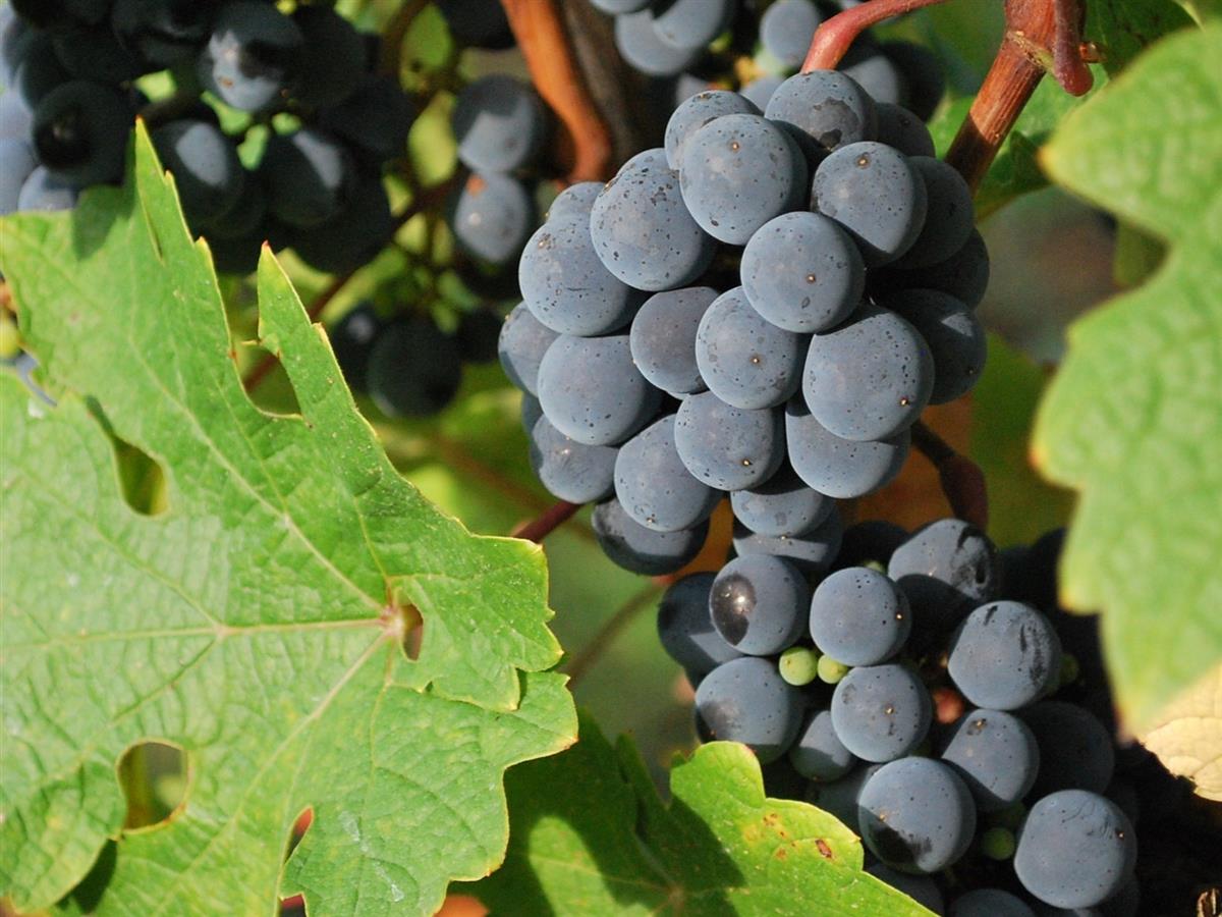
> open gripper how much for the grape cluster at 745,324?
It's about 5.7cm across.
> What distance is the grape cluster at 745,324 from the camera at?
I'd estimate 22.1cm.
